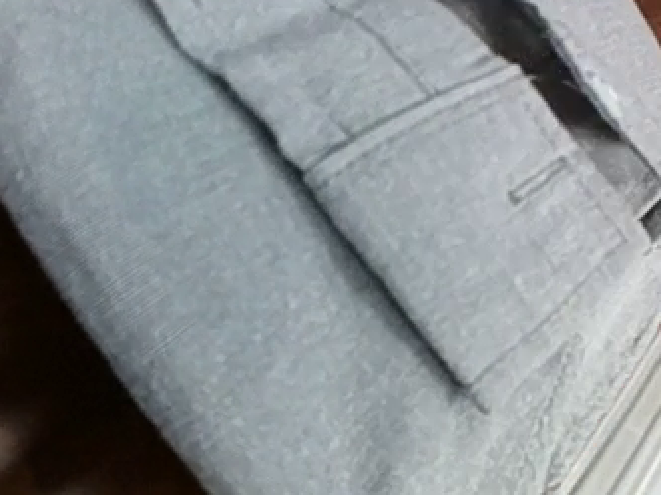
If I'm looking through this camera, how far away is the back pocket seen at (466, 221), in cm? Maybe 12.9 cm.
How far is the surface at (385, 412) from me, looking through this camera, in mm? Around 111 mm.
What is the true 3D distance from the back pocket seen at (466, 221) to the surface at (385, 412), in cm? approx 4.2 cm
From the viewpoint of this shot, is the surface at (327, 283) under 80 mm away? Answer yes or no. no
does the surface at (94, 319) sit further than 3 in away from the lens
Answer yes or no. yes
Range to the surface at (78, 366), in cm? About 12.5 cm.
